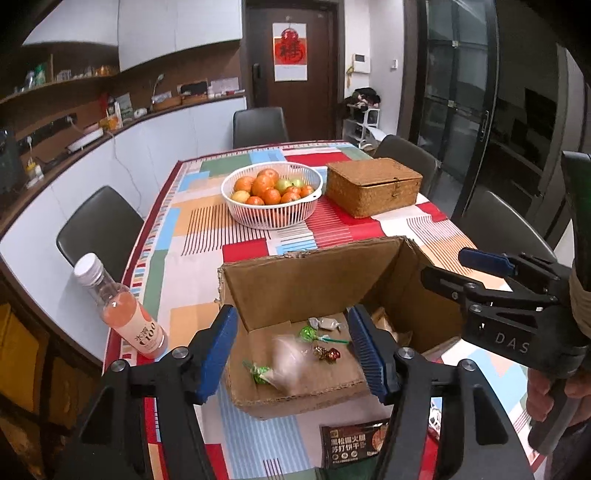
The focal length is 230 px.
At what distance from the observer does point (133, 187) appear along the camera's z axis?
1253mm

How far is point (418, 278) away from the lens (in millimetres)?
254

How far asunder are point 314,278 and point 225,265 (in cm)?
10.9

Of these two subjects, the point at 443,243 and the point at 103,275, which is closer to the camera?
the point at 103,275

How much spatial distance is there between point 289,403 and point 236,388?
44 millimetres

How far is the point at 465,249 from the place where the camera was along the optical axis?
163mm

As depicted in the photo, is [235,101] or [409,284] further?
[235,101]

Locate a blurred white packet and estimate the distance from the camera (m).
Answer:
(286, 360), 0.286 m

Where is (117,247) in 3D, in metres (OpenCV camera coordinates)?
(-0.616, -0.014, 0.623)

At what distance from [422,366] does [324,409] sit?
0.242 m

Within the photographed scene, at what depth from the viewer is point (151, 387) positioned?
6.2 centimetres

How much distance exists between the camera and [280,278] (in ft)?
0.867

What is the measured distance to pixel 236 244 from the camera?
0.487 metres

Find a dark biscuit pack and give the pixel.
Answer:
(351, 445)

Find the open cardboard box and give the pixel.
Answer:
(307, 388)

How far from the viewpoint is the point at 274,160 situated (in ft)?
2.843

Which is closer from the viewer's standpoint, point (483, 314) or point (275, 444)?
point (483, 314)

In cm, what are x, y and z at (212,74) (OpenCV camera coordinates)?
(-70.3, -153.8, 144.3)

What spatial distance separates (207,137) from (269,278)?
177.2cm

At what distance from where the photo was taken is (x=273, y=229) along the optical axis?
0.520m
